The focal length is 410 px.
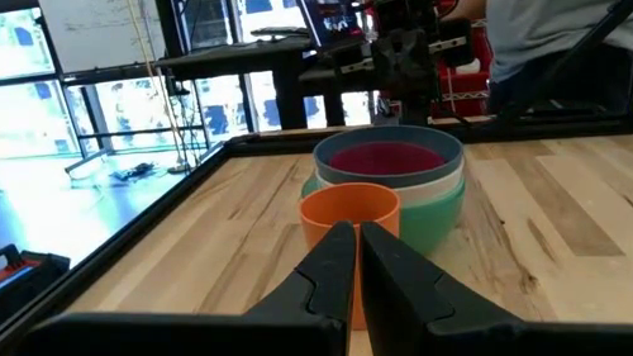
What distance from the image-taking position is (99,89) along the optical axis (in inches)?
131.32

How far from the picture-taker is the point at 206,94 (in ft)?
10.222

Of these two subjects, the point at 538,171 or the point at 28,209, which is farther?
the point at 28,209

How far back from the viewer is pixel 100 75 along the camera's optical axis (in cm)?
288.8

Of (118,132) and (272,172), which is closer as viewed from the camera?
(272,172)

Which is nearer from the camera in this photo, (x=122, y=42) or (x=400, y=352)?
(x=400, y=352)

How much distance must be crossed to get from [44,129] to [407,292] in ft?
14.181

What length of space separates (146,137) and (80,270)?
10.780ft

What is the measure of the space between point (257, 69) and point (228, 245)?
2.338 feet

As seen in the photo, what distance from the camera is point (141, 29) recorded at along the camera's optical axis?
2632 mm

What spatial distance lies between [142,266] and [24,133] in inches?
160.36

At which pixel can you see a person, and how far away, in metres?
(566, 0), 0.868 metres

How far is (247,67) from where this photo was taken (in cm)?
110.4

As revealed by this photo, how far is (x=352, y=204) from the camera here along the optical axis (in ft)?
1.288

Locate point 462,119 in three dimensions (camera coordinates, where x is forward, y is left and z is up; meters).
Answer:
(0.757, -0.271, 0.108)

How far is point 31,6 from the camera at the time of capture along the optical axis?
308.5 centimetres

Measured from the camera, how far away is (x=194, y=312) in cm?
38.2

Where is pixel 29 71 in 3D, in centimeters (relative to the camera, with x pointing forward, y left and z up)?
(338.4, 240.5, 89.2)
